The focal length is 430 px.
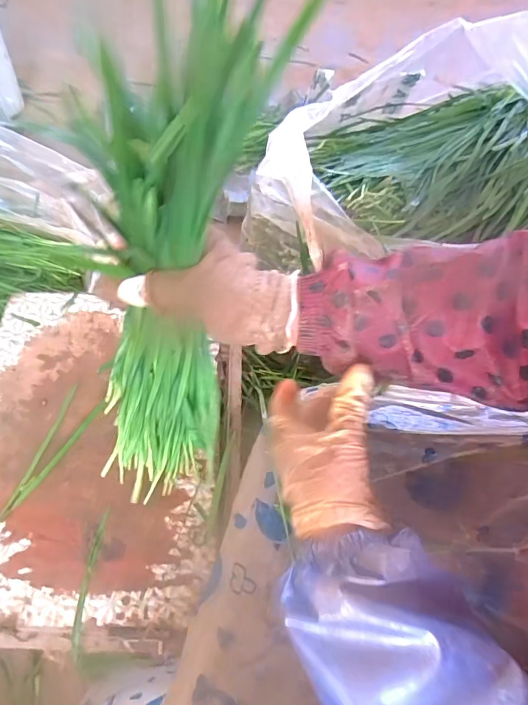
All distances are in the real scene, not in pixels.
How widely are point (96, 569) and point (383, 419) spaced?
1.123 feet

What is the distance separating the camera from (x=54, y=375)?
0.556 m

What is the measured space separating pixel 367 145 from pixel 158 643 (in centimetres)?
73.5

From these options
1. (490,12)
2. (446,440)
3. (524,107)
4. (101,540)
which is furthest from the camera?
(490,12)

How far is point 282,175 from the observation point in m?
0.572

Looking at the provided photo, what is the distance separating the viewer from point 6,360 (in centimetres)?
55.2

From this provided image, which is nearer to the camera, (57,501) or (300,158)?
(57,501)

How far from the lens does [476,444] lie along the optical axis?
0.383m

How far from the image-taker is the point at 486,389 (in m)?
0.314

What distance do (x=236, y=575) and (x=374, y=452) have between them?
0.161 m

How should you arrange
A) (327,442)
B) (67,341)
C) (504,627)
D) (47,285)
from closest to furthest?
(327,442) < (504,627) < (67,341) < (47,285)

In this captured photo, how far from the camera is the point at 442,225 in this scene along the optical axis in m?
0.644

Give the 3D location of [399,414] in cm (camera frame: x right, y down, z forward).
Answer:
(12.5, 5.8, 41.7)

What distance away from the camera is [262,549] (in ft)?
1.261

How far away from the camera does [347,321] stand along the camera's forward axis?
1.003 ft

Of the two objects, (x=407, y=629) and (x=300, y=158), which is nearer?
(x=407, y=629)

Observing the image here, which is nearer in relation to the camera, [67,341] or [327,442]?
[327,442]

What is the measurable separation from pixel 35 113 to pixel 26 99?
0.036 m

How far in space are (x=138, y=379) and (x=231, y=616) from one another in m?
0.208

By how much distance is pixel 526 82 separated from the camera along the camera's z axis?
0.676 metres

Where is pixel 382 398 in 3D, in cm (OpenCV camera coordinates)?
(11.3, 4.5, 43.0)

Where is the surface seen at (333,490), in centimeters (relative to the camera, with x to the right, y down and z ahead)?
(4.1, 8.4, 26.7)

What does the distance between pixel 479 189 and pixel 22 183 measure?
2.931 ft
